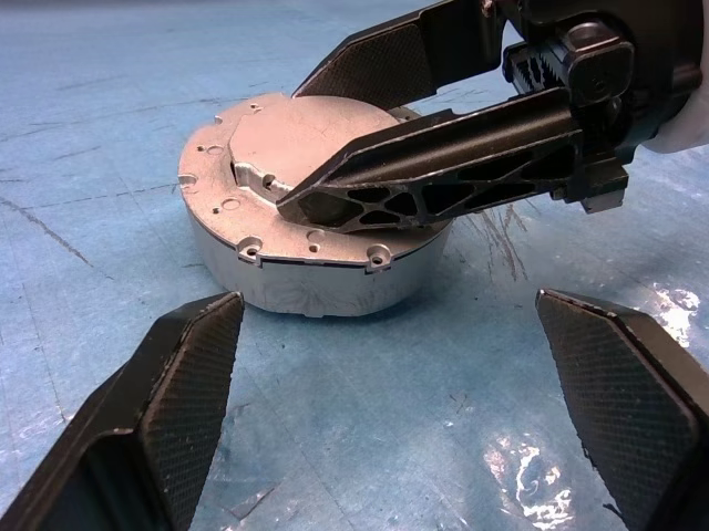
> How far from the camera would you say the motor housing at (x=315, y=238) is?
It's roughly 122 mm from the lens.
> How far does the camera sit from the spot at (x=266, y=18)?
The spot at (x=266, y=18) sits about 406 mm away.
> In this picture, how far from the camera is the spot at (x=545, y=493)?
About 108 mm.
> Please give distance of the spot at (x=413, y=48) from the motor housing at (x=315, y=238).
Roughly 76 mm.
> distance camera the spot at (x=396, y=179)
Around 100 mm.
